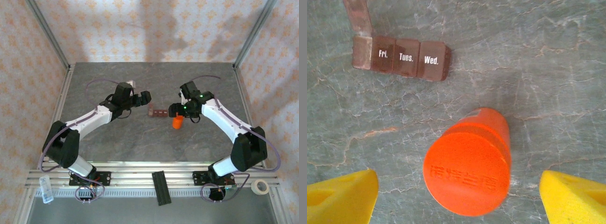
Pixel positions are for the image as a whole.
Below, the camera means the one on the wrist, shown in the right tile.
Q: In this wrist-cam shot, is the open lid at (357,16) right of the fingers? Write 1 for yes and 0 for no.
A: 0
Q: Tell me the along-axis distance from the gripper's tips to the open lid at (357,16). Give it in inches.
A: 6
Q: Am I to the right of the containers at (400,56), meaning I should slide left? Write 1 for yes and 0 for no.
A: 1
